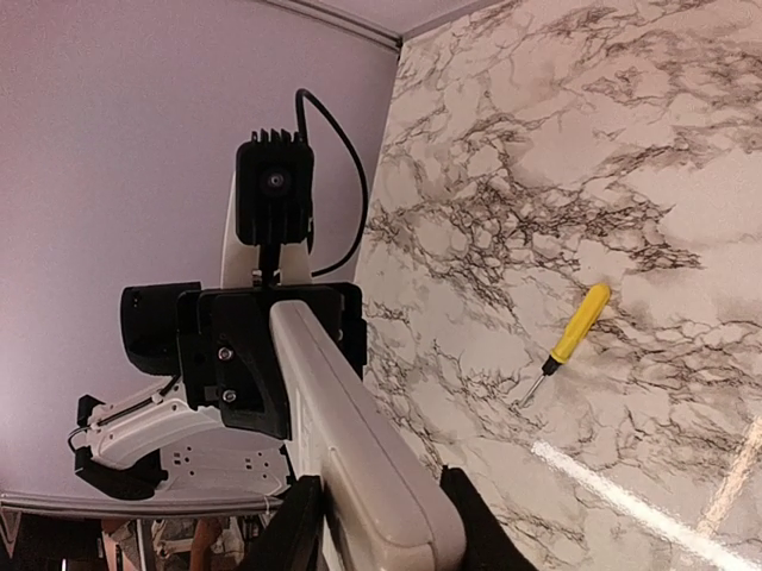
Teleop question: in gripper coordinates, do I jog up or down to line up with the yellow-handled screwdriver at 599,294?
down
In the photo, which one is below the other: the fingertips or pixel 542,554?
pixel 542,554
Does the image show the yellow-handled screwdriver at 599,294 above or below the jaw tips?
above
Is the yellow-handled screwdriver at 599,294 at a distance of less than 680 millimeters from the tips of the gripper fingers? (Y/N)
Y
